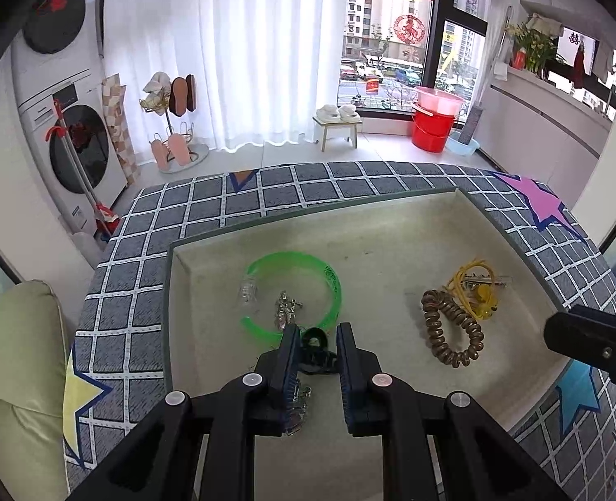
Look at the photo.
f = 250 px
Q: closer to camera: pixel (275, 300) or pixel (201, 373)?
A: Pixel (201, 373)
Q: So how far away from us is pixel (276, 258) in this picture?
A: Approx. 7.6 inches
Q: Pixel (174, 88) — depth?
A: Approx. 42.4 inches
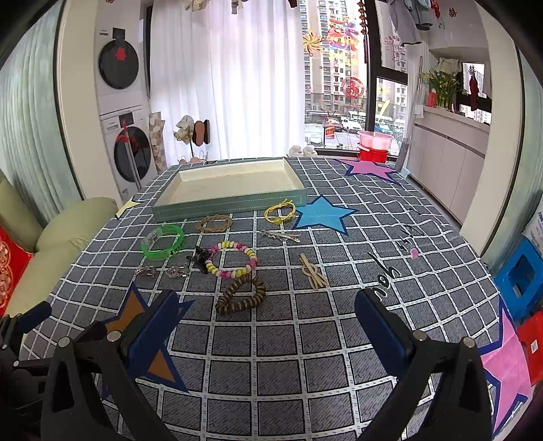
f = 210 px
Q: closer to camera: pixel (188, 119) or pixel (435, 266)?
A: Pixel (435, 266)
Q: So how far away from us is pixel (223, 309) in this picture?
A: Approx. 8.1 inches
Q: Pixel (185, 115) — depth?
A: Approx. 66.1 inches
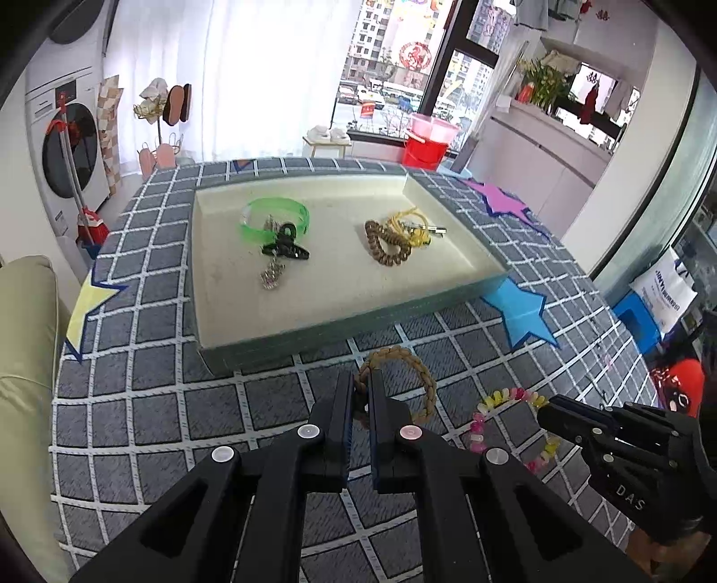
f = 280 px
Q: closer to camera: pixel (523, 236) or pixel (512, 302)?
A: Pixel (512, 302)
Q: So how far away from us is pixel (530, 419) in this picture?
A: Approx. 7.5 inches
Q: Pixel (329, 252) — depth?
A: Approx. 10.2 inches
